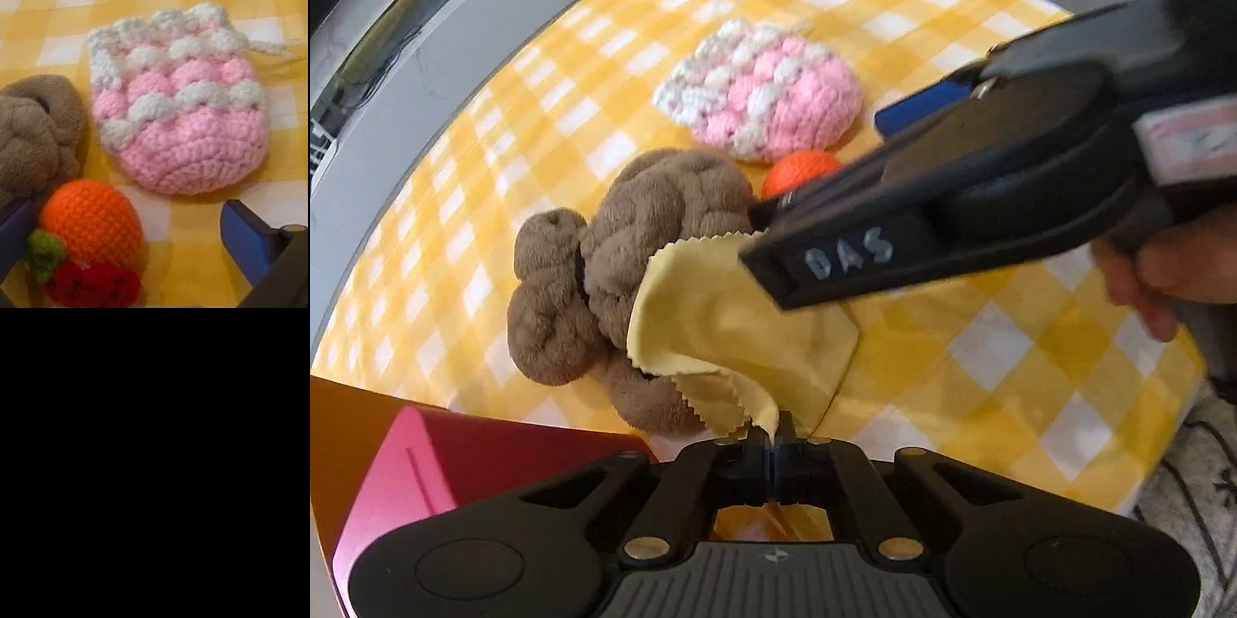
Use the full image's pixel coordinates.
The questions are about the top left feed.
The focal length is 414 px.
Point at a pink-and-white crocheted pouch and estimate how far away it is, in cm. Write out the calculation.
Location: (179, 117)
Opposite edges: (93, 122), (260, 84)
Size in pixels = sqrt((260 - 93)^2 + (122 - 84)^2) = 171 px
True size: about 7.4 cm
Depth = focal length * true size / size in pixels = 414 * 7.4 / 171 = 17.9 cm
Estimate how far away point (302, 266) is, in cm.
8.0
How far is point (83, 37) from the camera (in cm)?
25.6
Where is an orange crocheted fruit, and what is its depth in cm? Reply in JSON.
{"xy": [94, 224], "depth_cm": 12.3}
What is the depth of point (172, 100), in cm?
16.8
